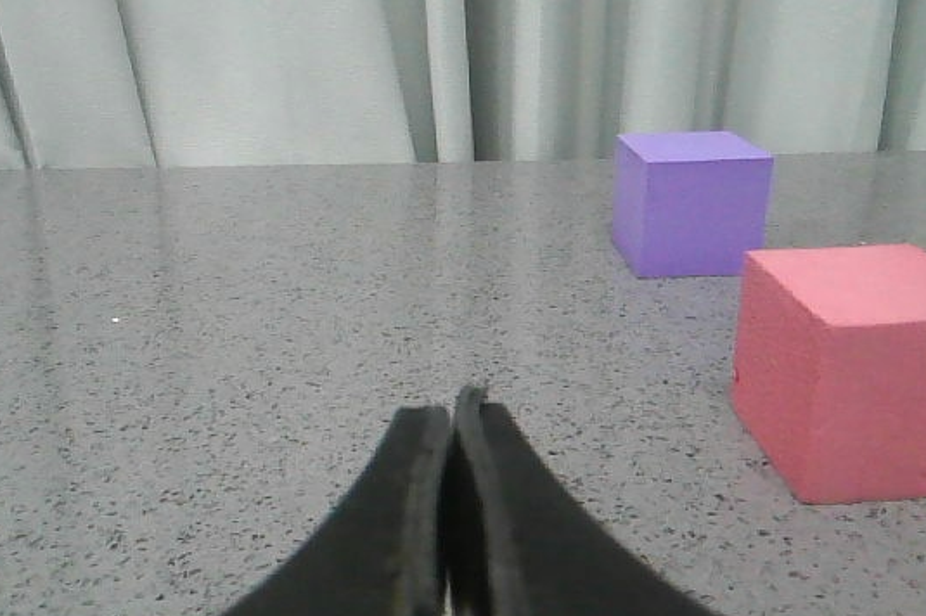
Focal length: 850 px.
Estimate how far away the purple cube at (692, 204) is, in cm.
43.1
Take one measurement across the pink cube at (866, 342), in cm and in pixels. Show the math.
True span: about 8.2 cm
Edges: (866, 246), (866, 499)
Apparent span = 499 - 246 = 253 px
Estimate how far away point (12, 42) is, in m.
0.600
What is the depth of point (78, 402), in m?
0.322
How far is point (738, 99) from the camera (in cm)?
66.6
